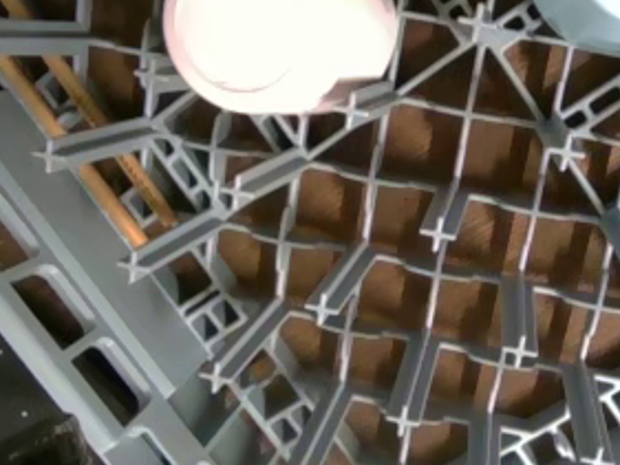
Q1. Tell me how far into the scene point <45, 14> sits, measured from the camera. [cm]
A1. about 36.4 cm

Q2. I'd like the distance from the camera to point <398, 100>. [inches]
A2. about 12.6 in

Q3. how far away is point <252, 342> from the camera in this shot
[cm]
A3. about 34.6 cm

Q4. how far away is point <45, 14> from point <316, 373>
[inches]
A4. about 8.7 in

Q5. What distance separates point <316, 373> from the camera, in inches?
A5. about 15.0 in

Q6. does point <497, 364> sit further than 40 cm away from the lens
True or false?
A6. false

